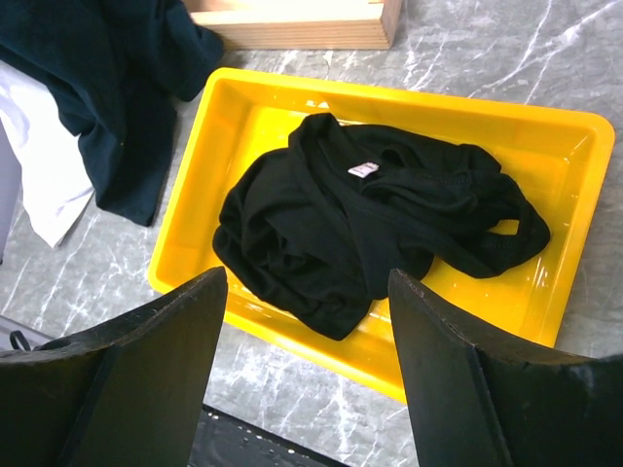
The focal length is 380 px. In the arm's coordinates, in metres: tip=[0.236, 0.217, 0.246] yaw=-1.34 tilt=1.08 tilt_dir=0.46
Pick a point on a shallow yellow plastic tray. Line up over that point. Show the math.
Shallow yellow plastic tray: at (557, 151)
Going straight down, the gripper lands at: (415, 286)
Error right in the image ~ 0.125 m
Error up in the image ~ 0.110 m
Image right, in the arm's axes = (cos(yaw), sin(yaw)) = (cos(-1.34), sin(-1.34)) = (0.229, -0.973)
Image up, in the arm's axes = (-sin(yaw), cos(yaw)) = (0.973, 0.229)
Move = error right * image right + error up * image up = 0.125 * (0.229, -0.973) + 0.110 * (0.973, 0.229) = (0.136, -0.096) m
Goal = tip + move = (0.236, 0.217) + (0.136, -0.096) = (0.372, 0.121) m
Distance to move = sqrt(0.136**2 + (-0.096)**2) = 0.166 m
Lined up before the move (within 0.02 m)? 0.166 >= 0.02, so no
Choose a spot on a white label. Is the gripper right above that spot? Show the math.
White label: at (362, 170)
Going straight down, the gripper lands at: (415, 286)
Error right in the image ~ -0.030 m
Error up in the image ~ 0.099 m
Image right, in the arm's axes = (cos(yaw), sin(yaw)) = (cos(-1.34), sin(-1.34)) = (0.229, -0.973)
Image up, in the arm's axes = (-sin(yaw), cos(yaw)) = (0.973, 0.229)
Move = error right * image right + error up * image up = -0.030 * (0.229, -0.973) + 0.099 * (0.973, 0.229) = (0.089, 0.052) m
Goal = tip + move = (0.236, 0.217) + (0.089, 0.052) = (0.325, 0.269) m
Distance to move = sqrt(0.089**2 + 0.052**2) = 0.103 m
Lined up (within 0.02 m)? 0.103 >= 0.02, so no
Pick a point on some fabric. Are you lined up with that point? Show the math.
Fabric: at (312, 233)
Going straight down, the gripper lands at: (415, 286)
Error right in the image ~ -0.078 m
Error up in the image ~ 0.046 m
Image right, in the arm's axes = (cos(yaw), sin(yaw)) = (cos(-1.34), sin(-1.34)) = (0.229, -0.973)
Image up, in the arm's axes = (-sin(yaw), cos(yaw)) = (0.973, 0.229)
Move = error right * image right + error up * image up = -0.078 * (0.229, -0.973) + 0.046 * (0.973, 0.229) = (0.027, 0.086) m
Goal = tip + move = (0.236, 0.217) + (0.027, 0.086) = (0.263, 0.303) m
Distance to move = sqrt(0.027**2 + 0.086**2) = 0.090 m
Lined up (within 0.02 m)? 0.090 >= 0.02, so no
